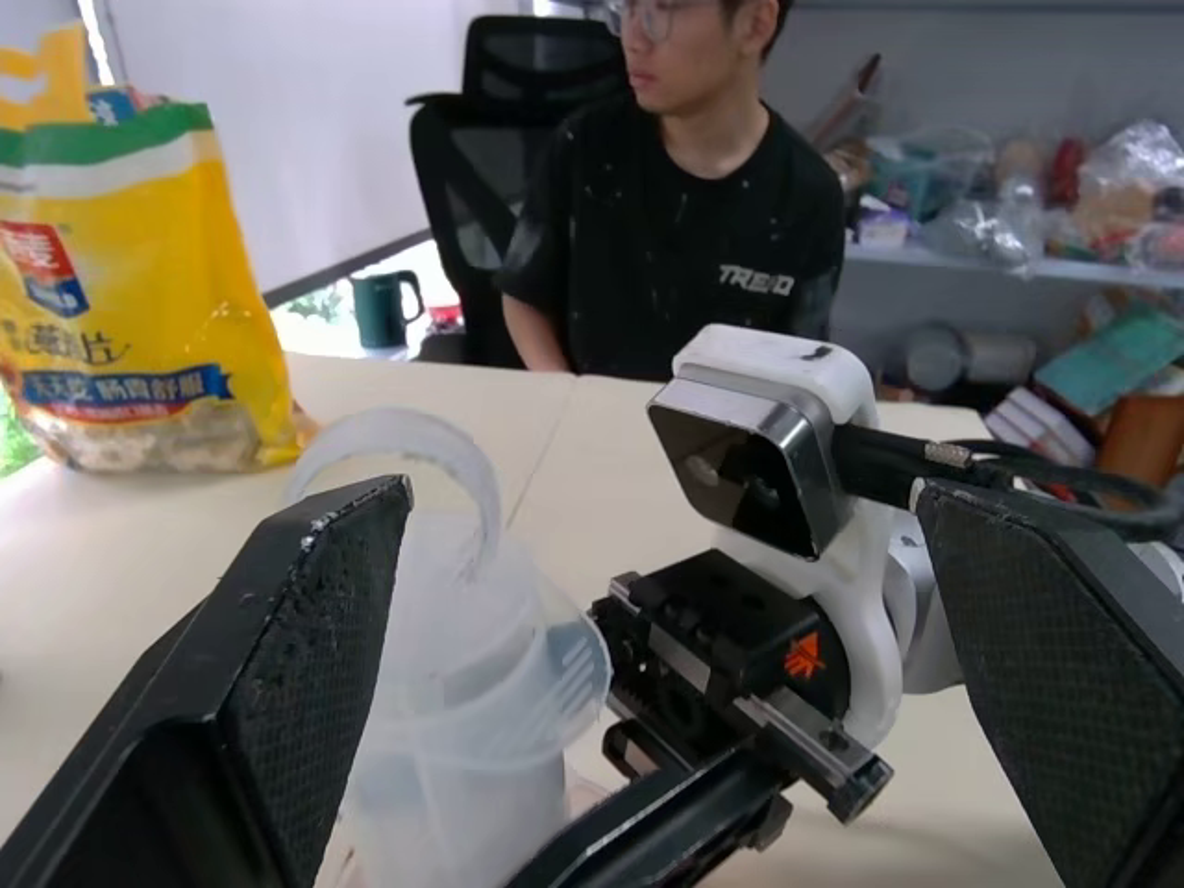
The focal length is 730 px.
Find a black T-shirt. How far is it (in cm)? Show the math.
Position in the image: (635, 250)
Edges: (518, 224), (841, 262)
Size in the image = √((841 - 518)² + (262 - 224)²) = 325 px
Real size ≈ 40.9 cm
Depth = focal length × real size / size in the image = 730 × 40.9 / 325 = 91.9 cm
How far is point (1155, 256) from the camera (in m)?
1.300
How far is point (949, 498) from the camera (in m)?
0.094
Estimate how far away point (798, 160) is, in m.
0.880
